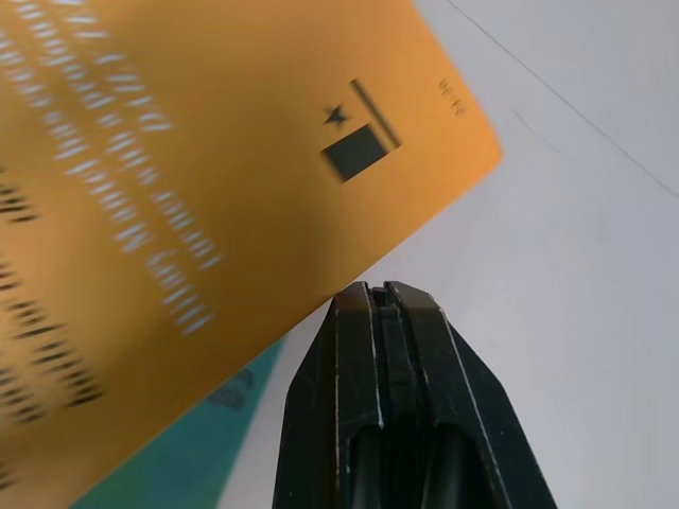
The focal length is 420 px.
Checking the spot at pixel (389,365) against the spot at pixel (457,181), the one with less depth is the spot at pixel (389,365).
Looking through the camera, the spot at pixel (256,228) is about 3.5in away.
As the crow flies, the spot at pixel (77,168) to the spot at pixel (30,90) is 0.7in.
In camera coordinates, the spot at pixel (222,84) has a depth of 3.4in.
